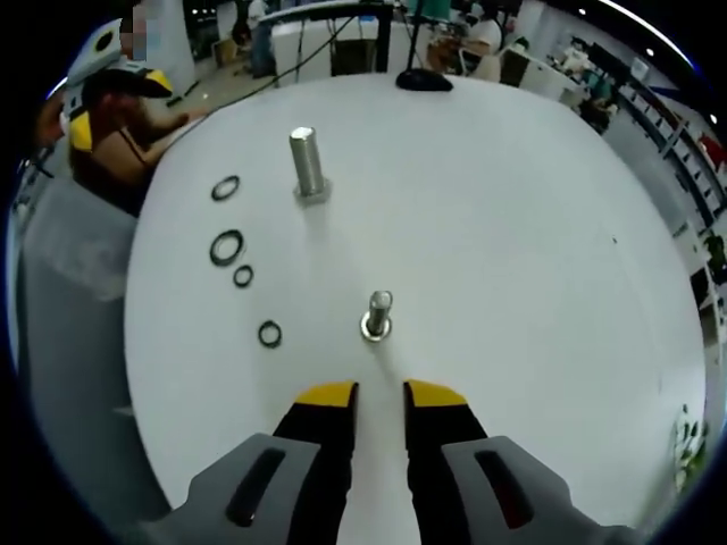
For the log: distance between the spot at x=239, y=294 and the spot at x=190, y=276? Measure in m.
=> roughly 0.058 m
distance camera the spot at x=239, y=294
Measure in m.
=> roughly 0.158 m
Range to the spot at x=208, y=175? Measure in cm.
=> roughly 21.5 cm
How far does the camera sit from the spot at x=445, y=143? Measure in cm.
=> roughly 24.4 cm
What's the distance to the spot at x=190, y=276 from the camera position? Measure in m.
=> roughly 0.162 m
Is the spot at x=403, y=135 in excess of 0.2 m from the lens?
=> yep
